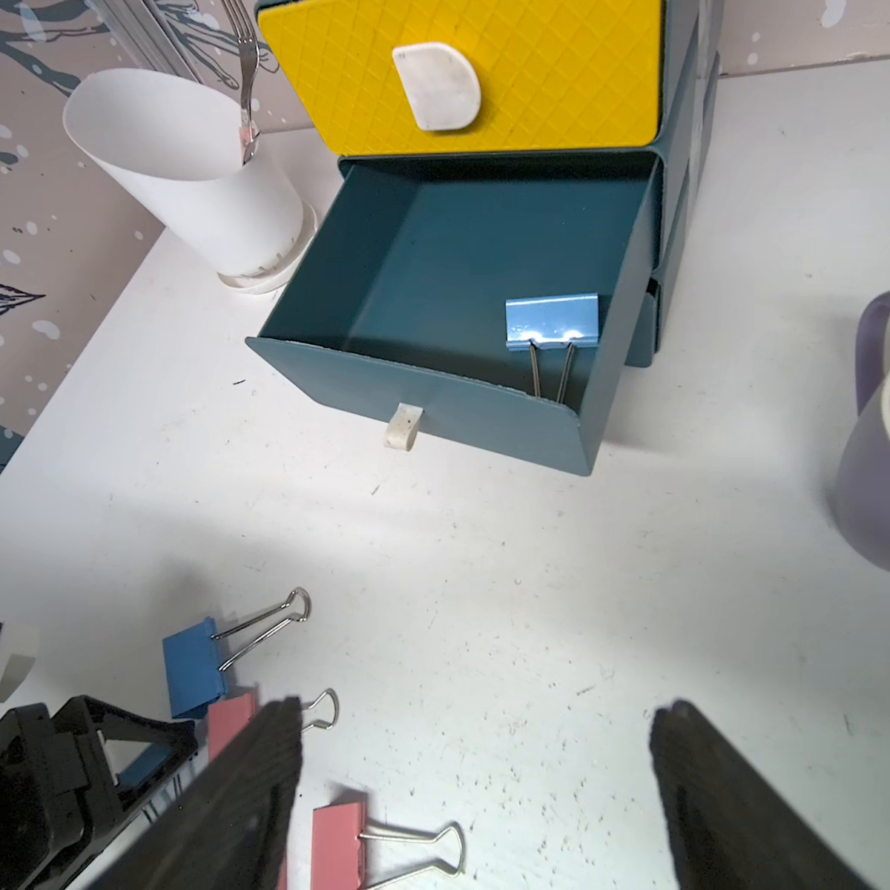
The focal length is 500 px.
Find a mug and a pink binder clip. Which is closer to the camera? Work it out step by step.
Mug: at (156, 124), depth ≈ 44.2 cm
Pink binder clip: at (339, 823), depth ≈ 26.8 cm
Comparison: 26.8 < 44.2
Answer: pink binder clip
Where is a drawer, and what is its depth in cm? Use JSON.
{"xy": [576, 66], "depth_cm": 20.0}
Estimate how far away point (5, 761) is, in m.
0.213
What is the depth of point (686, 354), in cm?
34.3
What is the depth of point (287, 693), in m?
0.320
